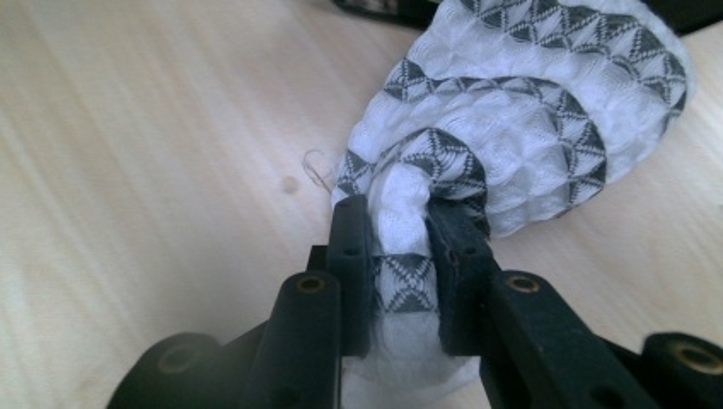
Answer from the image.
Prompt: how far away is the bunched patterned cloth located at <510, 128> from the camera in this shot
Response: 7.7 centimetres.

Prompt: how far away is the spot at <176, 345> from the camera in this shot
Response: 5.9 centimetres.

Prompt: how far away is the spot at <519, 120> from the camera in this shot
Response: 7.7 centimetres.

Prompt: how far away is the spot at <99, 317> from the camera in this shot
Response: 11.2 centimetres.

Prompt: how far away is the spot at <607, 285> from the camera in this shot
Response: 12.7 centimetres.

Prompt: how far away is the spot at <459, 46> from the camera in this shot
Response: 9.7 centimetres.

